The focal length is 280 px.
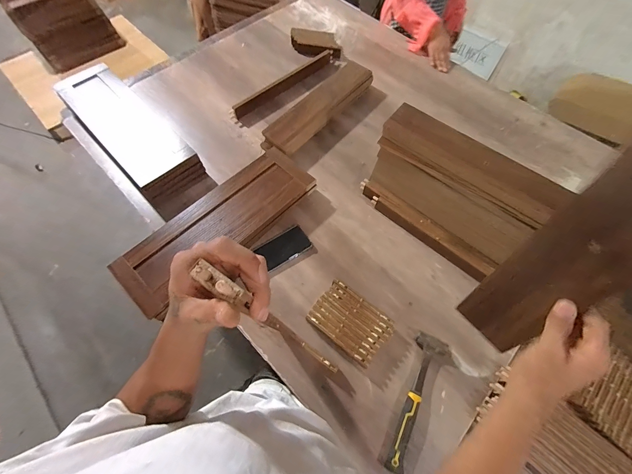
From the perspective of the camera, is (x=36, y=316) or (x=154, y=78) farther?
(x=36, y=316)

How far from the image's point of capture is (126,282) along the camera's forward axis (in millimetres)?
656

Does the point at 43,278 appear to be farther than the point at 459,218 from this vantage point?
Yes

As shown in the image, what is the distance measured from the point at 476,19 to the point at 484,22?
5.6 cm

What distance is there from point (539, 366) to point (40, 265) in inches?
83.38

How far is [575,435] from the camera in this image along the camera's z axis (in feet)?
1.817

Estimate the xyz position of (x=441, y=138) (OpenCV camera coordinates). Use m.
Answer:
(0.277, -0.217, 0.619)

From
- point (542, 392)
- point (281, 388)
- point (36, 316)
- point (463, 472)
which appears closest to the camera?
point (542, 392)

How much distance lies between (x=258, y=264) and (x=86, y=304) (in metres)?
1.825

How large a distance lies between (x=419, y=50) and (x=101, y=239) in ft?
6.319

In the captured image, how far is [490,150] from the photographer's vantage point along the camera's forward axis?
57.5cm

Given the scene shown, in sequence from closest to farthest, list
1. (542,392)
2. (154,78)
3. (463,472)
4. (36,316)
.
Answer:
(542,392) < (463,472) < (154,78) < (36,316)

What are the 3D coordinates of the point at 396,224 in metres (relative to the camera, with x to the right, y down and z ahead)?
(0.231, -0.037, 0.805)

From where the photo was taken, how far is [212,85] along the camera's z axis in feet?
3.428

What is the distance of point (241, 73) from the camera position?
1.078 meters

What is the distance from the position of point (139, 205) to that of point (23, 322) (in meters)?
1.267

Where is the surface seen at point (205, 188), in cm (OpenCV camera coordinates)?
(-33.8, -14.9, 85.9)

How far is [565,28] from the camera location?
1687 millimetres

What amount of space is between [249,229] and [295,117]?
39.6cm

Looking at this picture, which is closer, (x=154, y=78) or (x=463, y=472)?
(x=463, y=472)

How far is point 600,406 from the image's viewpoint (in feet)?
1.936

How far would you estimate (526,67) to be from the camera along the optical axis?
1.945 m

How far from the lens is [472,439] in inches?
13.97
